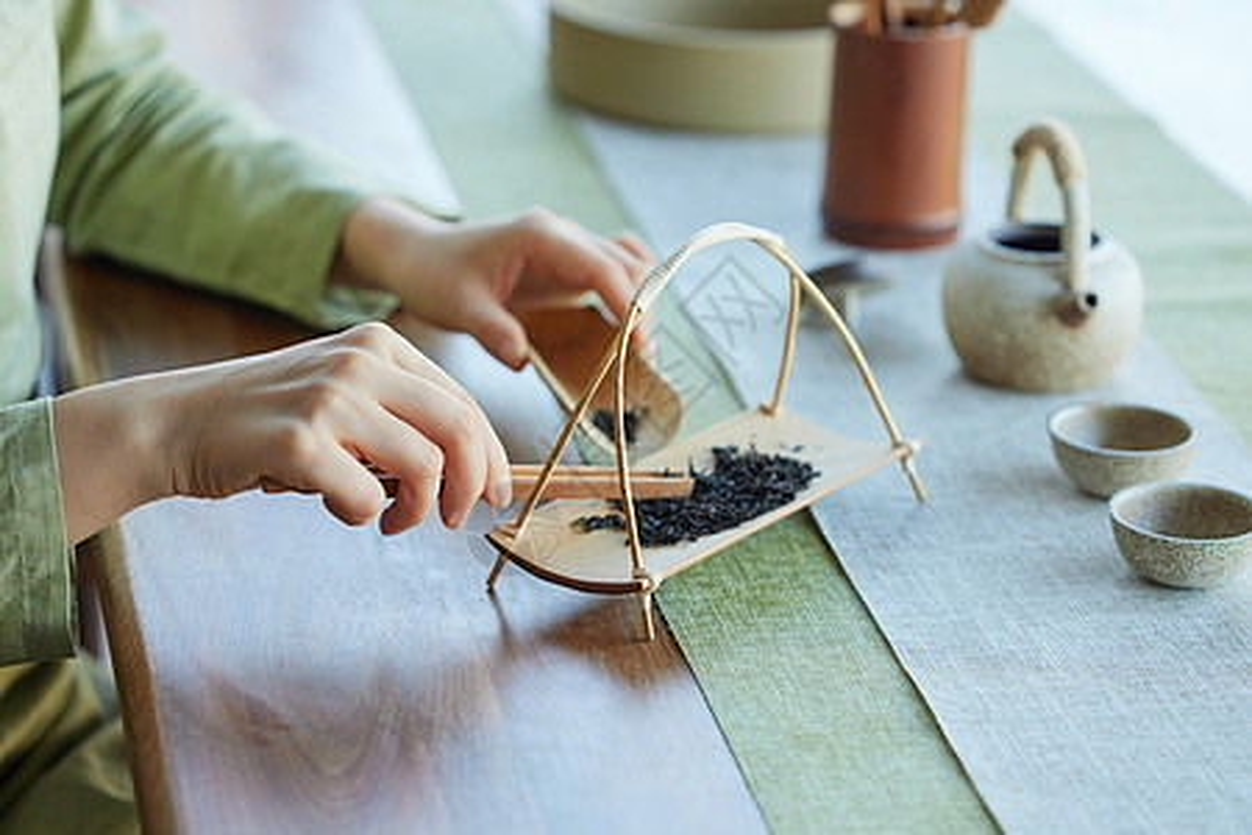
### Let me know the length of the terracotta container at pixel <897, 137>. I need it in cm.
12.1 centimetres.

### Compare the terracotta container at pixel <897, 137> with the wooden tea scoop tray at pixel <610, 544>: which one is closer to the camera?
The wooden tea scoop tray.

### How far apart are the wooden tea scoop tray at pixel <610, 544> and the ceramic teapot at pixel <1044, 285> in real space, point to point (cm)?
28.9 centimetres.

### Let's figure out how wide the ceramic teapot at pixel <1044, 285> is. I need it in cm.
9.4 centimetres.

